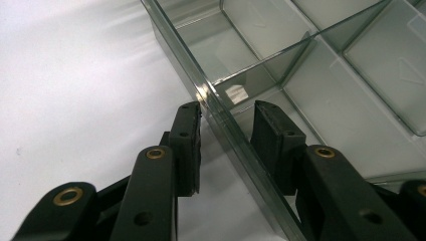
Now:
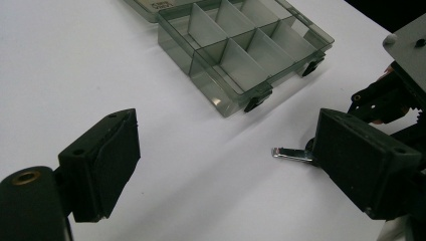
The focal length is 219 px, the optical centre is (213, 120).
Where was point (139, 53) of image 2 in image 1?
[117, 65]
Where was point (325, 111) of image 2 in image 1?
on the gripper
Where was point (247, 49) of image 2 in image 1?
[349, 45]
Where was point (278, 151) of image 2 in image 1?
out of view
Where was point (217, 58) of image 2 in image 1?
[276, 78]
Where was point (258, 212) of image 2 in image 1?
out of view
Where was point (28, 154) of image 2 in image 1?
out of view
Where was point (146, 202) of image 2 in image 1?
out of view
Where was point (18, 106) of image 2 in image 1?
out of view
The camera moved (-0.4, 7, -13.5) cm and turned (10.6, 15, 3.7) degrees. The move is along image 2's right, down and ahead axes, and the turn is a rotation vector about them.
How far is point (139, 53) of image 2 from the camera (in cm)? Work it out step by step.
Match in image 1: (117, 65)
Lens distortion: small
Without the rotation = (117, 65) rotated by (-10.6, -15, -3.7) degrees = (39, 110)
Shift in x = 39 − 139 = -100 px
Pixels from centre = 39 − 213 = -174 px
Depth = (focal length × move right − pixels from centre × move ahead) ÷ shift = (219 × (-0.4) − (-174) × (-13.5)) ÷ (-100) = (-87.6 − 2349) ÷ (-100) = -2436.6 ÷ (-100) = 24.4 cm
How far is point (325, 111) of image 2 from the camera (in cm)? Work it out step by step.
Match in image 1: it moves with the camera, so can't triangulate
Depth by eye ≈ 9.4 cm
